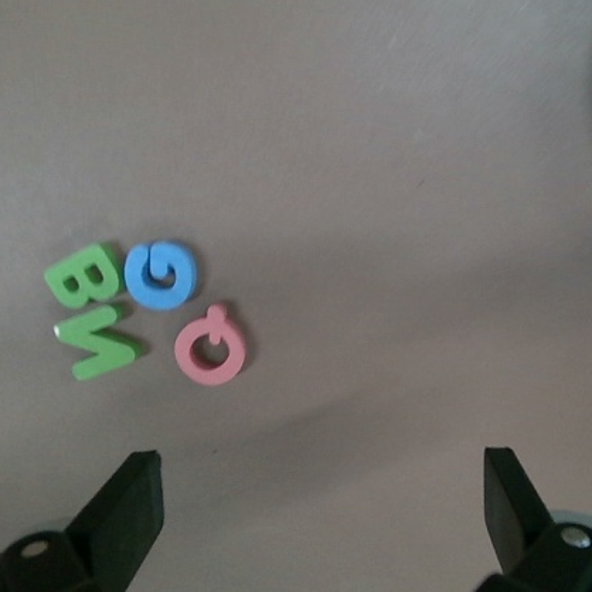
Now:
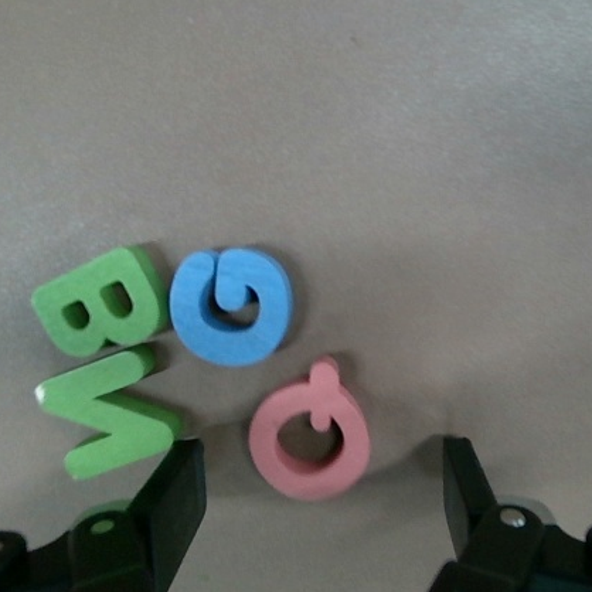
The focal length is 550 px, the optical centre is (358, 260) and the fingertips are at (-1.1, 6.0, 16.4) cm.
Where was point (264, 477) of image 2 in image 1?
[184, 373]
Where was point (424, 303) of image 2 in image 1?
[274, 270]
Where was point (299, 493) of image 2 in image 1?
[206, 381]
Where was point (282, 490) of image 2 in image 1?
[196, 380]
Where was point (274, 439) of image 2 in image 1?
[189, 351]
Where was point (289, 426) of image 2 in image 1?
[197, 343]
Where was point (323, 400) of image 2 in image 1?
[216, 327]
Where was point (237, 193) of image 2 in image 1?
[160, 210]
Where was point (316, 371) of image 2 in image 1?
[211, 311]
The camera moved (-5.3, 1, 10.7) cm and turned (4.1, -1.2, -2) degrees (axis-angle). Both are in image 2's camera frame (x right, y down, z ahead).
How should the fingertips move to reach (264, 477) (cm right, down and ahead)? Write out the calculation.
Same point in image 1: (184, 373)
Lens distortion: small
Without the rotation = (184, 373) rotated by (-4.1, 1.2, 2) degrees = (189, 408)
Disparity in x = 189 - 264 = -75 px
Pixels from centre = 189 - 358 = -169 px
Depth = (focal length * move right - pixels from centre * move ahead) / disparity = (550 * (-5.3) - (-169) * 10.7) / (-75) = (-2915 - (-1808.3)) / (-75) = -1106.7 / (-75) = 14.8 cm
Right of the camera = (x - centre x) * depth / focal length = (264 - 358) * 14.8 / 550 = -2.5 cm
Down from the camera = (y - centre y) * depth / focal length = (477 - 260) * 14.8 / 550 = 5.8 cm
From the fingertips = (right, down, depth) - fingertips = (-2.5, 5.8, 14.8) - (-1.1, 6.0, 16.4) = (-1.4, -0.2, -1.6) cm
Between the fingers? yes
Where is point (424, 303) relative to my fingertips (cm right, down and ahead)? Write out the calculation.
Same point in image 1: (274, 270)
Lens distortion: small
Without the rotation = (274, 270) rotated by (-4.1, 1.2, 2) degrees = (284, 307)
Disparity in x = 284 - 424 = -140 px
Pixels from centre = 284 - 358 = -74 px
Depth = (focal length * move right - pixels from centre * move ahead) / disparity = (550 * (-5.3) - (-74) * 10.7) / (-140) = (-2915 - (-791.8)) / (-140) = -2123.2 / (-140) = 15.2 cm
Right of the camera = (x - centre x) * depth / focal length = (424 - 358) * 15.2 / 550 = 1.8 cm
Down from the camera = (y - centre y) * depth / focal length = (303 - 260) * 15.2 / 550 = 1.2 cm
From the fingertips = (right, down, depth) - fingertips = (1.8, 1.2, 15.2) - (-1.1, 6.0, 16.4) = (2.9, -4.8, -1.2) cm
Between the fingers? no
